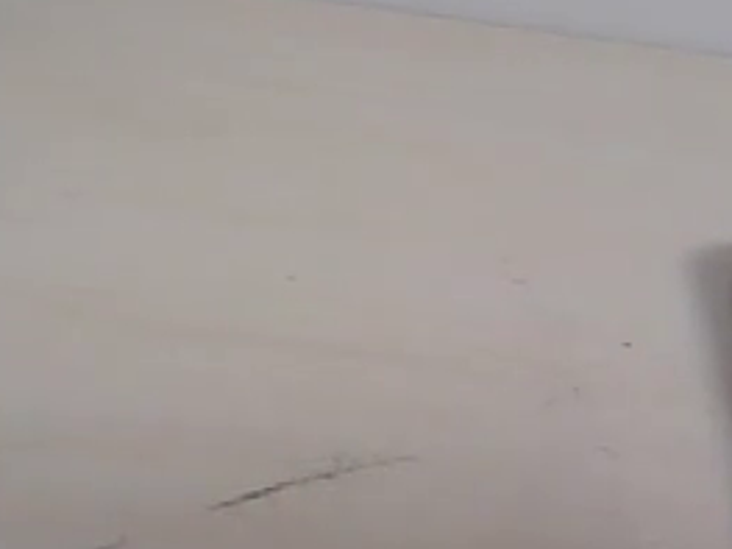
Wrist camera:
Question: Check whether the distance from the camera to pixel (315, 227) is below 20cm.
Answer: no

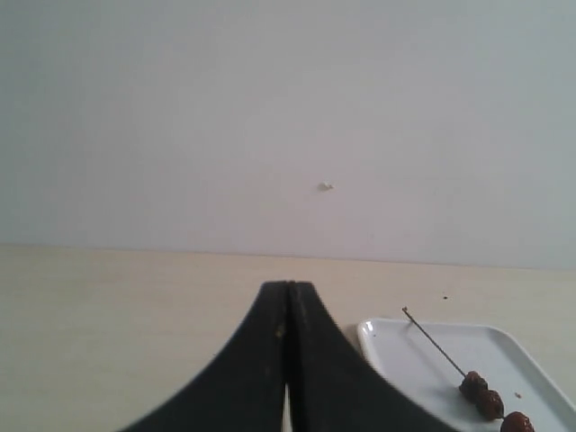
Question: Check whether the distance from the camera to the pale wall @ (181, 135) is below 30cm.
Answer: no

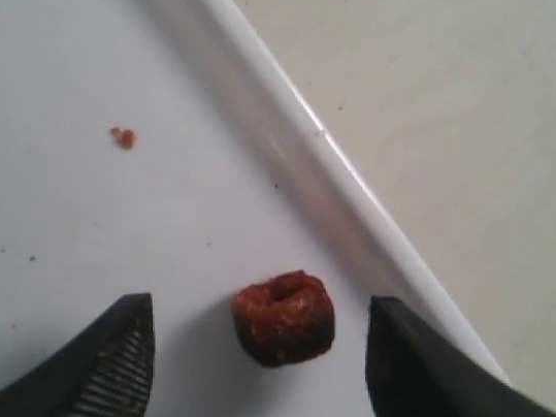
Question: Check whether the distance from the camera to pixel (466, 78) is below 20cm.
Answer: yes

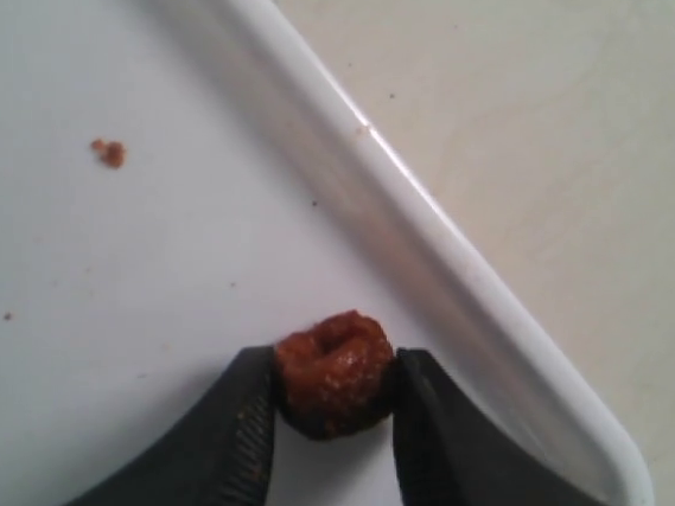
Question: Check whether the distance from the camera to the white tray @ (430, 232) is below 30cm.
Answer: yes

